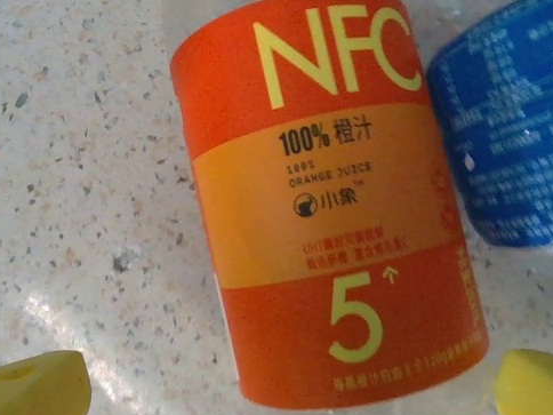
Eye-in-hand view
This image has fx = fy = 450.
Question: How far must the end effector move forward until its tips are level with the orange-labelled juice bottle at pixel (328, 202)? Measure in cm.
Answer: 0.7 centimetres

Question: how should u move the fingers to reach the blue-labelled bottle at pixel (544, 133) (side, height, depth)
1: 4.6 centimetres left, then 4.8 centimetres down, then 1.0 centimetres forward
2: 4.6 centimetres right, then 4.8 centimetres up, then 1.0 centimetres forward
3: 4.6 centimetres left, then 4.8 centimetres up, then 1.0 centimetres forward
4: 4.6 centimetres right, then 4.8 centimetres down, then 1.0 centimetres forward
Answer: 2: 4.6 centimetres right, then 4.8 centimetres up, then 1.0 centimetres forward

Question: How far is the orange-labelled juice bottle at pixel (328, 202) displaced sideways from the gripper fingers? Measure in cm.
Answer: 0.7 centimetres right

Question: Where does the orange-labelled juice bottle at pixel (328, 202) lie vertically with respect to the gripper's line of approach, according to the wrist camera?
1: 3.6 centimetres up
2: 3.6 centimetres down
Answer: 1: 3.6 centimetres up

